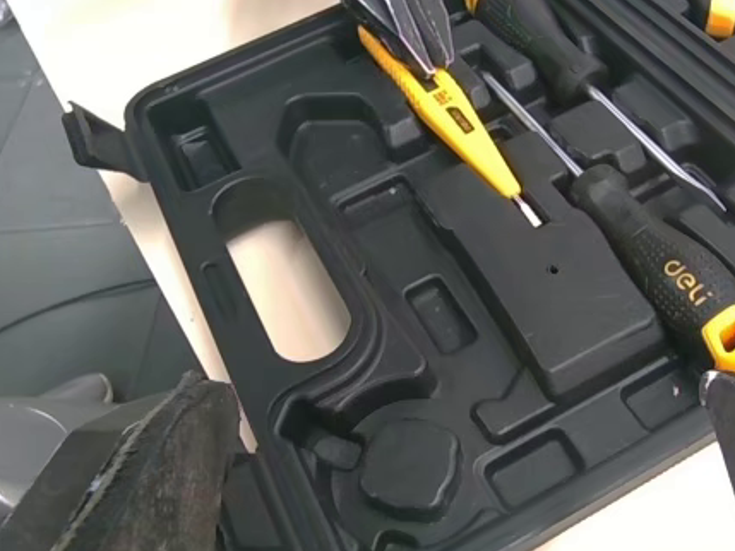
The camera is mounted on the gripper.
Q1. nearer the camera? the surface at <533, 348> or the surface at <710, 31>
A1. surface at <533, 348>

Q2. Along the viewing direction, how far away is the surface at <725, 272>? Give it in m. A rough figure will do. Number only.
A2. 0.19

Q3. Estimate the distance between the camera and the surface at <555, 94>. Give it in m. A rough figure will do. Number only.
A3. 0.26

Q4. distance between the surface at <533, 348> and the surface at <555, 94>? Give it in m. A rough figure will do. Number only.
A4. 0.11

Q5. Is the gap between the camera and the surface at <675, 129> smaller than 0.15 m?
A5. Nope.

Q6. Can you tell how far the surface at <233, 221> is from the camera? Give it in m. A rough figure will do. Number only.
A6. 0.25

